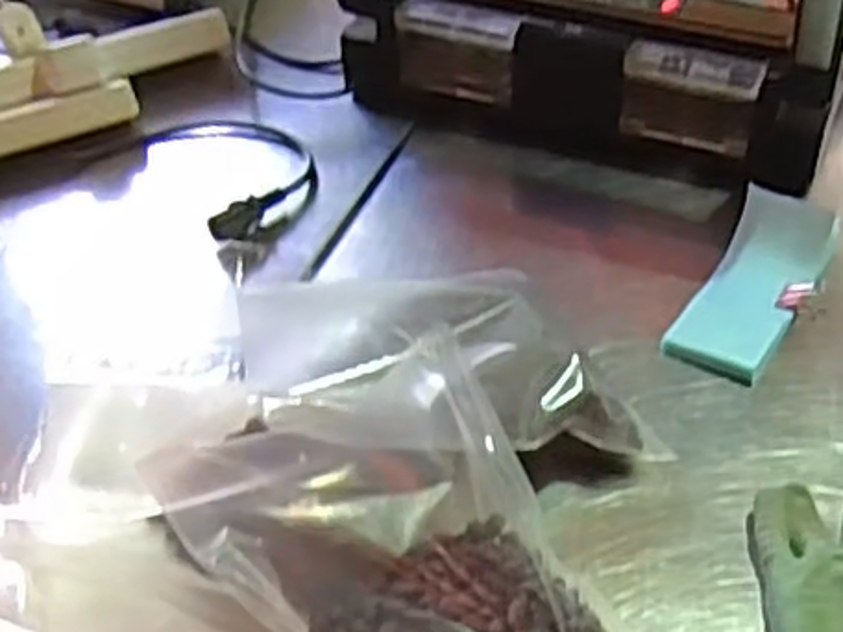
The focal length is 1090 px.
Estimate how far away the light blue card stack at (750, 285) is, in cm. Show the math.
Endpoints: (806, 199), (706, 371)
True size ≈ 13.0 cm
Size in pixels = √((806 - 706)² + (371 - 199)²) = 199 px
Depth = focal length · true size / size in pixels = 1090 · 13.0 / 199 = 71.2 cm
